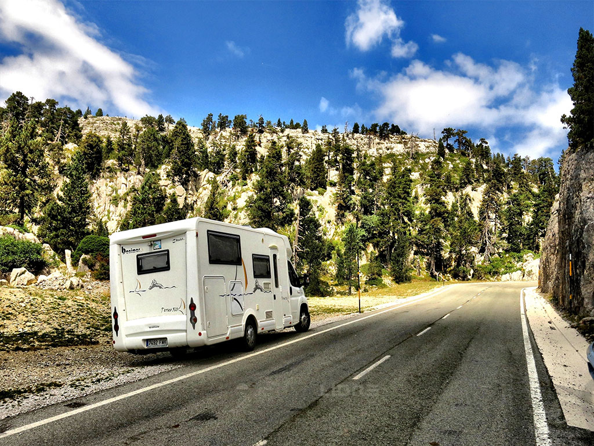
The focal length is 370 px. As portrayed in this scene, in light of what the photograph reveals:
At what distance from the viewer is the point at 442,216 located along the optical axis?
262 feet

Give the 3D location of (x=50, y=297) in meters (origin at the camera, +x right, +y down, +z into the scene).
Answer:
(-13.36, 4.01, 20.30)

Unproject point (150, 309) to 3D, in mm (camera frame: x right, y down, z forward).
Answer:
(-3642, 2142, 9305)

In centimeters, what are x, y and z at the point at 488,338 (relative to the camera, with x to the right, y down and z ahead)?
(628, 379, 1227)

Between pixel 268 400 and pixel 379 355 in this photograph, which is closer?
pixel 268 400

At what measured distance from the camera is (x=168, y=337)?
8953 mm

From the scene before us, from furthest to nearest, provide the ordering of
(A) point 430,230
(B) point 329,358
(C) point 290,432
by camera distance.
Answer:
(A) point 430,230
(B) point 329,358
(C) point 290,432

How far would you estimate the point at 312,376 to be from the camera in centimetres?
752

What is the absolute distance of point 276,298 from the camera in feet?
41.4

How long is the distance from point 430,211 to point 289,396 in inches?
3097

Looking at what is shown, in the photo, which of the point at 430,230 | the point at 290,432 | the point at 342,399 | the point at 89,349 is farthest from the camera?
the point at 430,230

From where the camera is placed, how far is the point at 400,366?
8305 millimetres

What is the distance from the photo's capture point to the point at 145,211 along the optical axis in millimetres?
56531

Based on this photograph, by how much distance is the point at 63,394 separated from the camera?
23.0 feet

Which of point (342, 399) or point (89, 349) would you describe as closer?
point (342, 399)

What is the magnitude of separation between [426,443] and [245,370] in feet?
16.0

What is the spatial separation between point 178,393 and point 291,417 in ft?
8.13

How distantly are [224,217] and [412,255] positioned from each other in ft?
131

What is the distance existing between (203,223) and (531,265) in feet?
261

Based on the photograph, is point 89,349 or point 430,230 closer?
point 89,349

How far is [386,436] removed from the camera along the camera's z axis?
4484 mm

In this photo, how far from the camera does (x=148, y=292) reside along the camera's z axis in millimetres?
9367

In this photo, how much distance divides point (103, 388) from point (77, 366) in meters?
3.05
